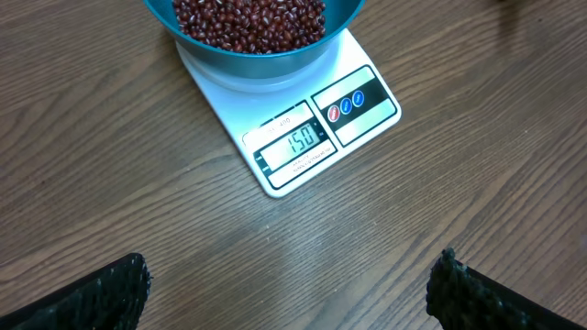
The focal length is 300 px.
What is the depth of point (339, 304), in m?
0.255
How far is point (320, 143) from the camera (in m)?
0.267
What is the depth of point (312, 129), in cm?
26.8
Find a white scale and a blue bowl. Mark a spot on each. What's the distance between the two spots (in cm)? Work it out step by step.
White scale: pixel (300, 117), depth ~ 26.7 cm
Blue bowl: pixel (248, 65), depth ~ 20.3 cm
Gap across the image ~ 4.5 cm
Depth gap = 26.7 - 20.3 = 6.4 cm
Distance = sqrt(gap across the image**2 + depth gap**2) = sqrt(4.5**2 + 6.4**2) = 7.8 cm
